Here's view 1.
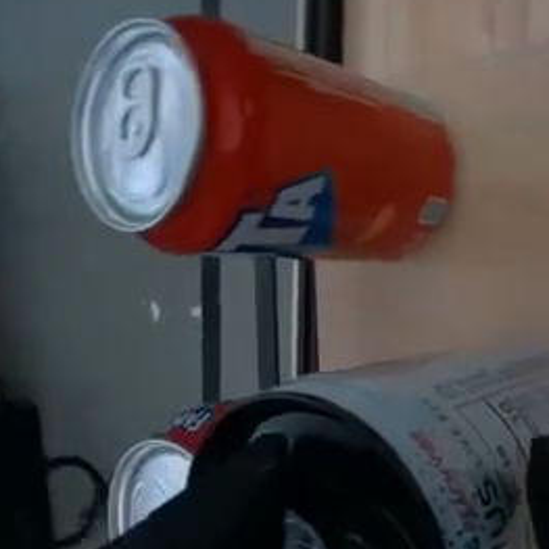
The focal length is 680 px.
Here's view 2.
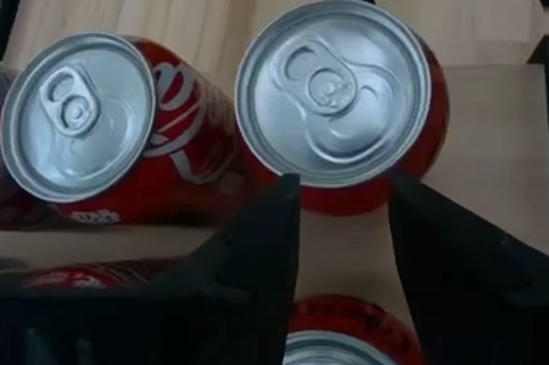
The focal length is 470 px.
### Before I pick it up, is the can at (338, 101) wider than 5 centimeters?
yep

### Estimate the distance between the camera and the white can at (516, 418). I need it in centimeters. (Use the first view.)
Close to 13.5 centimeters.

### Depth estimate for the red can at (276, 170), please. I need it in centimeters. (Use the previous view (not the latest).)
Roughly 17.7 centimeters.

